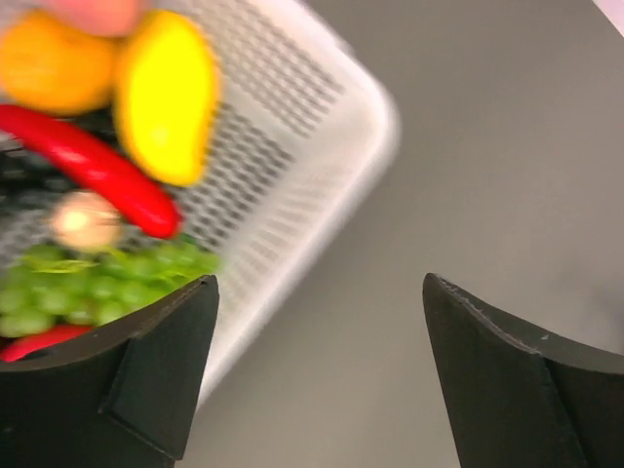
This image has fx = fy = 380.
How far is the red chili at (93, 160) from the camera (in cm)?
25.1
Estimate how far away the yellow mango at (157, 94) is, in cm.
24.7
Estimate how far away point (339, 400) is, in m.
0.342
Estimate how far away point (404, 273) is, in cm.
35.6
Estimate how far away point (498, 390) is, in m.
0.086
